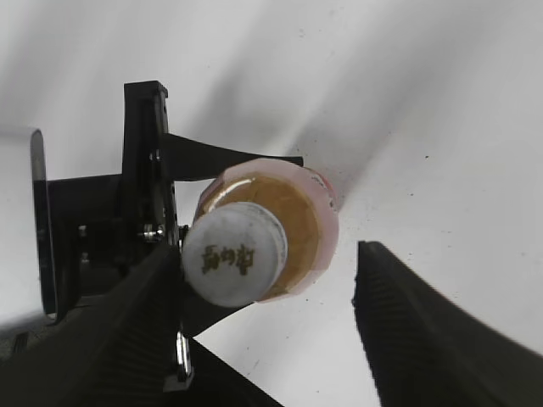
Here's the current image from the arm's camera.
how far from the white cap at pixel (234, 246) are the gripper tips right now Answer: About 0.014 meters straight-line.
Report the horizontal and vertical correction that brings the gripper in line with the bottle at pixel (260, 241). Answer: The offset is 0.002 meters to the left and 0.011 meters up.
